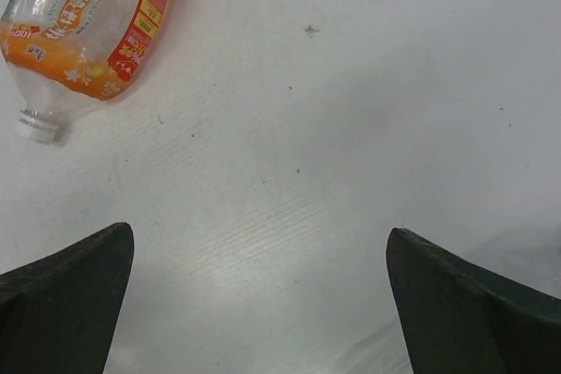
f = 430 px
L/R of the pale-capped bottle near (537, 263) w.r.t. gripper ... right
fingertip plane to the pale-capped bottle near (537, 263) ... 0.058 metres
